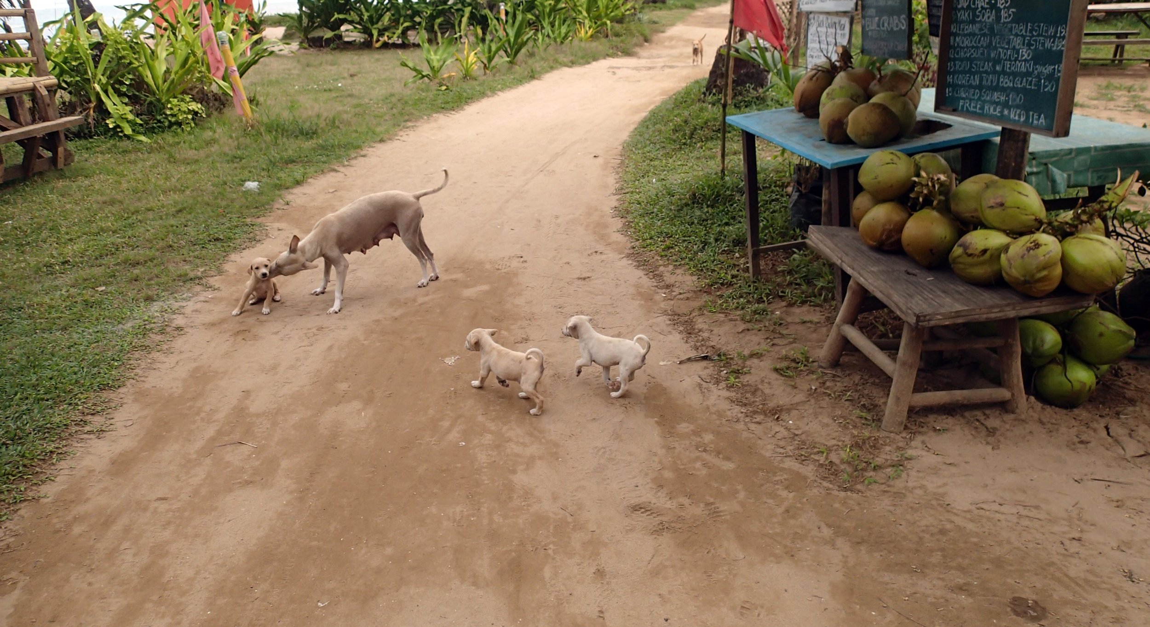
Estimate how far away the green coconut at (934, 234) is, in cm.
368.4
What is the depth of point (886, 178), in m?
3.918
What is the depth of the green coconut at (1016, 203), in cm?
351.2
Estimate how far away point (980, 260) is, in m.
3.484
